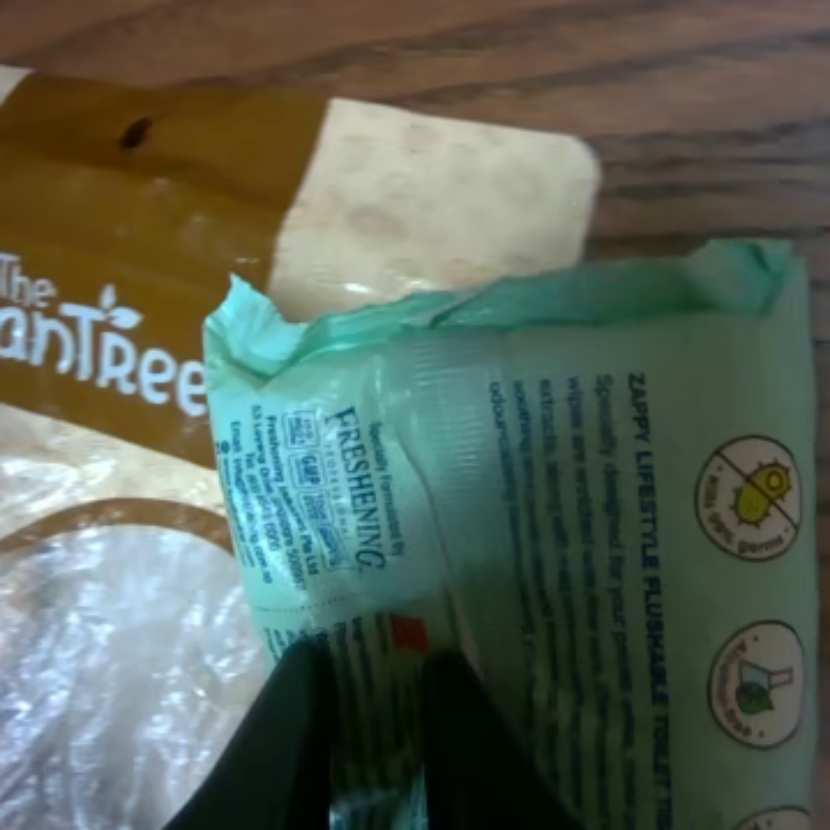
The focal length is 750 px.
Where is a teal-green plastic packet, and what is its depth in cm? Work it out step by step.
Position in the image: (515, 450)
Endpoints: (236, 542), (812, 535)
Size in the image = sqrt((812 - 236)^2 + (542 - 535)^2) = 576 px
Physical size: about 6.7 cm
Distance from the camera = focal length * physical size / size in the image = 750 * 6.7 / 576 = 8.7 cm
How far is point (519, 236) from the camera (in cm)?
11.2
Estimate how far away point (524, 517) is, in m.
0.08
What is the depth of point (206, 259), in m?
0.11
